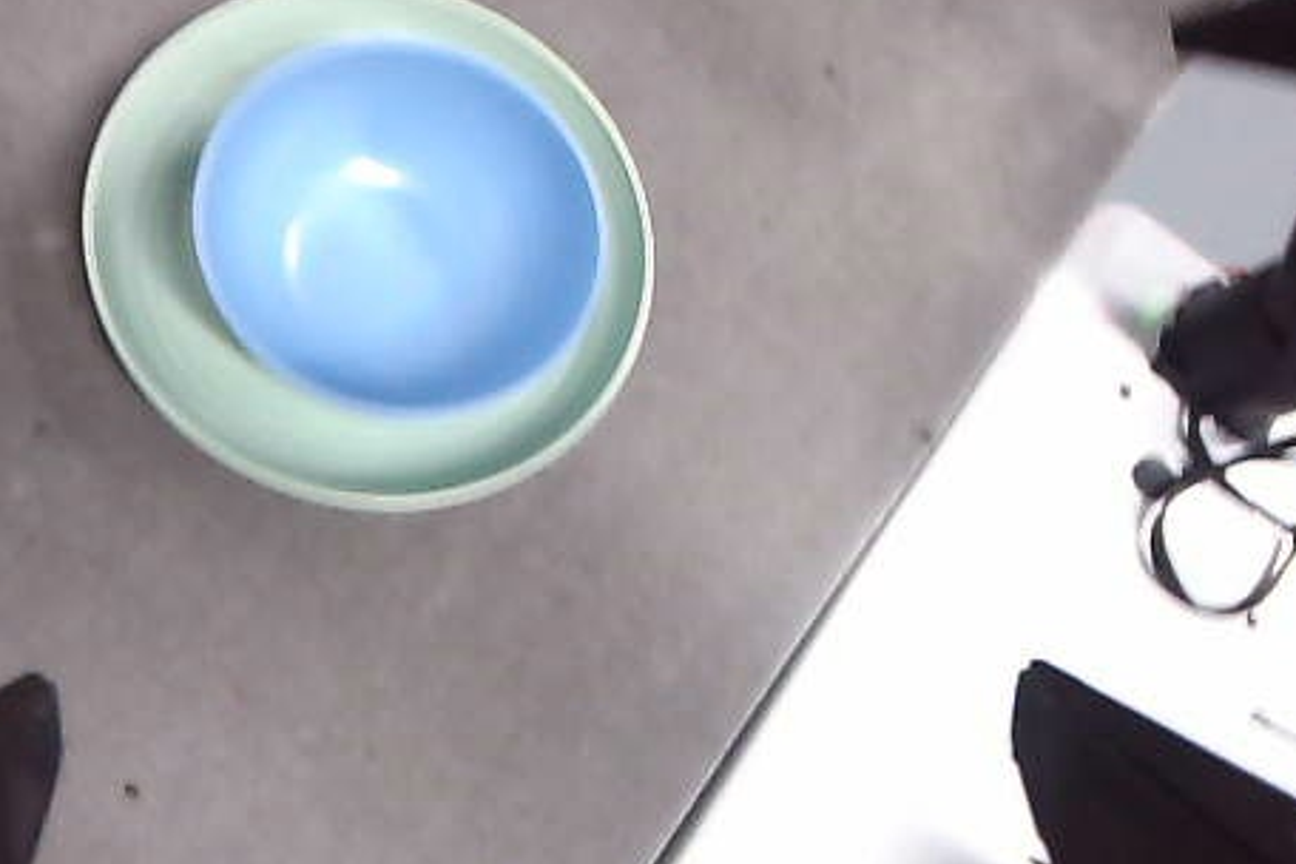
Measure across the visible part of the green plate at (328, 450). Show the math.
Real span ≈ 20.6 cm
Opposite edges: (86, 244), (652, 244)
Span in pixels = 652 - 86 = 566 px
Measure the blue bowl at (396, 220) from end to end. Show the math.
Real span ≈ 13.9 cm
Opposite edges: (194, 224), (601, 224)
Span in pixels = 601 - 194 = 407 px
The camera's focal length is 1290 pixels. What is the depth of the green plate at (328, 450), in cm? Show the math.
Depth = focal length * real span / span in pixels = 1290 * 20.6 / 566 = 47.0 cm
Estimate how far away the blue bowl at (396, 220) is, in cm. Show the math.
Depth = focal length * real span / span in pixels = 1290 * 13.9 / 407 = 44.1 cm
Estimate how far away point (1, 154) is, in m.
0.460
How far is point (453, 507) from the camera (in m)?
0.466
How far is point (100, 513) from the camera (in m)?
0.433
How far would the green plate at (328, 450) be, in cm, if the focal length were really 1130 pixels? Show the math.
Depth = focal length * real span / span in pixels = 1130 * 20.6 / 566 = 41.1 cm
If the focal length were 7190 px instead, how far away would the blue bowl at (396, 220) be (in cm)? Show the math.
Depth = focal length * real span / span in pixels = 7190 * 13.9 / 407 = 245.6 cm
